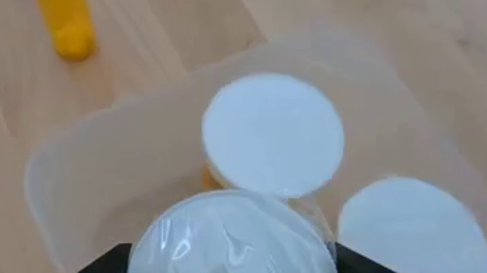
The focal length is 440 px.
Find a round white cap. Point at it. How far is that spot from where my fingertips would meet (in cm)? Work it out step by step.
Where the fingertips would meet: pixel (225, 259), depth ~ 10.9 cm
Round white cap: pixel (271, 129), depth ~ 13.5 cm
Ahead = object depth - fingertip depth = 13.5 - 10.9 = 2.6 cm
Right of the fingertips ~ 1.7 cm
Down from the fingertips ~ -3.5 cm
Total distance = sqrt(ahead**2 + right**2 + down**2) = sqrt(2.6**2 + 1.7**2 + (-3.5)**2) = 4.7 cm
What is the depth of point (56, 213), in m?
0.194
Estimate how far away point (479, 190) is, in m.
0.201
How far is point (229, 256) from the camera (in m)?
0.093
